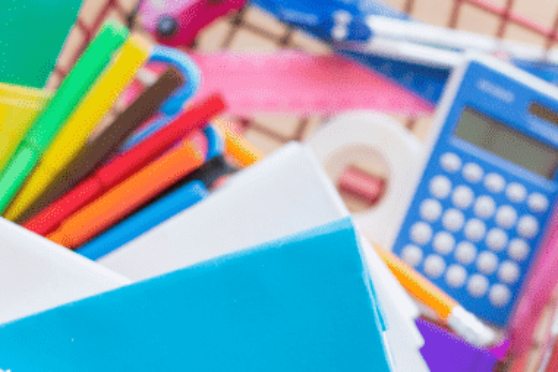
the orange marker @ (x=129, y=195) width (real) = 11 mm
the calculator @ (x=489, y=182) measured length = 107 mm
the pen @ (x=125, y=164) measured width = 9 mm
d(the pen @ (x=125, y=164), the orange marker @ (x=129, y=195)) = 13 mm
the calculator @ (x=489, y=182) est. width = 62 mm
